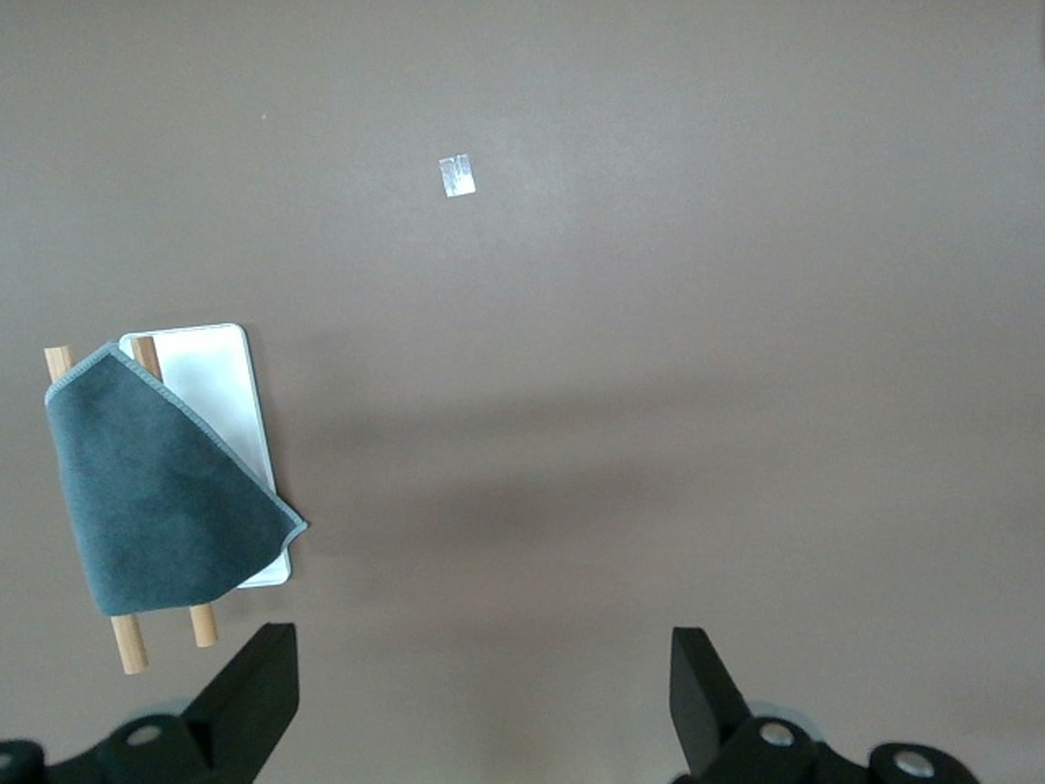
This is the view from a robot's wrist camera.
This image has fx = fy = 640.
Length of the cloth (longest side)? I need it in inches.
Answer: 7.3
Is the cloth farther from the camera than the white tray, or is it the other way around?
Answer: white tray
